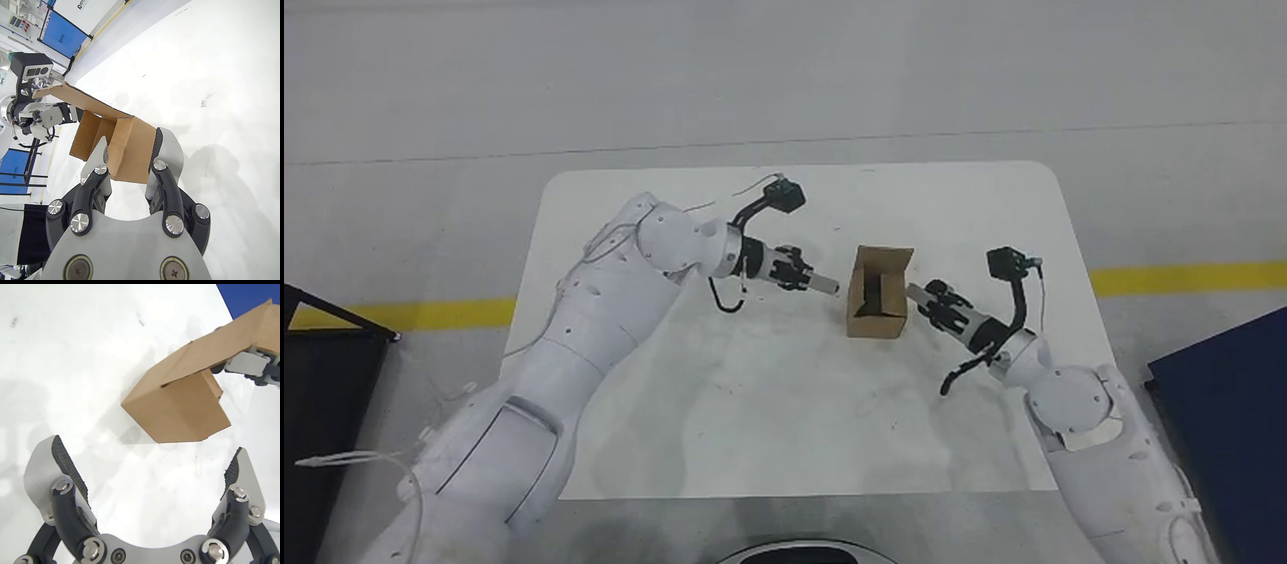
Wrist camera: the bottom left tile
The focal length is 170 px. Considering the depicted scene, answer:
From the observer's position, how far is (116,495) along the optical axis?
20.0 cm

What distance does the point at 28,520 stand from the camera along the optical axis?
0.481 ft

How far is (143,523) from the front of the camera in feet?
0.717

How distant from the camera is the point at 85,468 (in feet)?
0.601

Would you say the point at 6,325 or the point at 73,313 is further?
the point at 73,313

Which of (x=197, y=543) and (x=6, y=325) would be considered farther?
(x=6, y=325)

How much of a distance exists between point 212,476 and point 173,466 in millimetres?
124

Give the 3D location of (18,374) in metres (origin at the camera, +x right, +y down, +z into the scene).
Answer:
(-0.112, -0.045, 0.159)

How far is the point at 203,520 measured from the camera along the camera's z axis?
0.298m

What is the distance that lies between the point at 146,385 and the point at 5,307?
151mm

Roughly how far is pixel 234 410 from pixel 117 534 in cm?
39.6

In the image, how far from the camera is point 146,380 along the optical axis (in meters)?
0.215

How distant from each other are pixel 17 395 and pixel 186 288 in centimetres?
35.6

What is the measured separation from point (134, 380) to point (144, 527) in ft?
0.684

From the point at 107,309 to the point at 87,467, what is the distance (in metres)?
0.199

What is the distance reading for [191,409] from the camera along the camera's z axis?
0.167m

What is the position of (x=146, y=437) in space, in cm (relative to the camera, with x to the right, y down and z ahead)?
(1.0, 2.0, 23.8)

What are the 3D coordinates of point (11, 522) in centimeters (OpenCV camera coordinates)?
(-11.6, 8.7, 13.9)

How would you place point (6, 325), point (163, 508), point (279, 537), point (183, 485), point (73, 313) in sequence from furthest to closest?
point (279, 537) → point (183, 485) → point (163, 508) → point (73, 313) → point (6, 325)

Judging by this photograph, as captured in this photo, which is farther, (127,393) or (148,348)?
(148,348)

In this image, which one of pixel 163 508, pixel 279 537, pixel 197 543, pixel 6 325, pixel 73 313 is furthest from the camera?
pixel 279 537

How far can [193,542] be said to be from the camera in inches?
2.20

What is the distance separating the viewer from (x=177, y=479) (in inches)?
10.48
